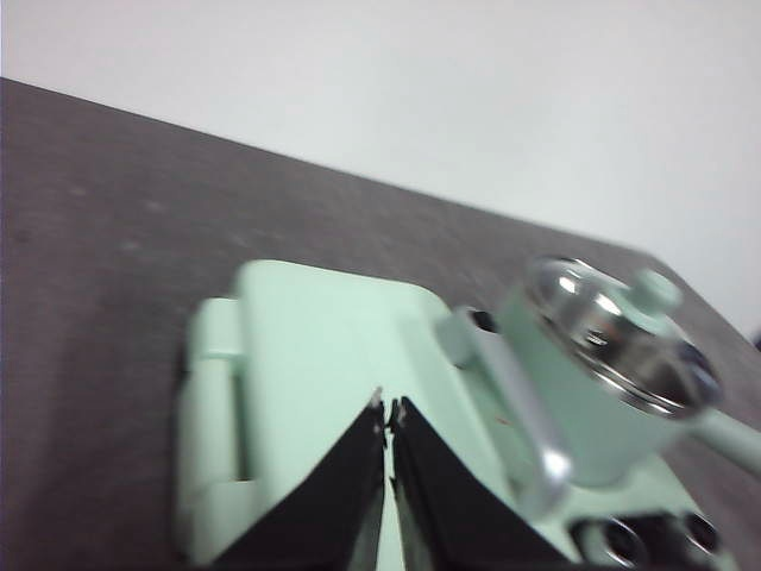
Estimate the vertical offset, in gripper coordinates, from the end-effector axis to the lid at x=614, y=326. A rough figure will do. 9cm down
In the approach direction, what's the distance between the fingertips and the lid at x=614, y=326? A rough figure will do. 24cm
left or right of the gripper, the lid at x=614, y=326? right
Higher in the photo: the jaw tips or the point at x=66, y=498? the jaw tips
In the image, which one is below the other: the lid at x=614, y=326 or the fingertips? the fingertips
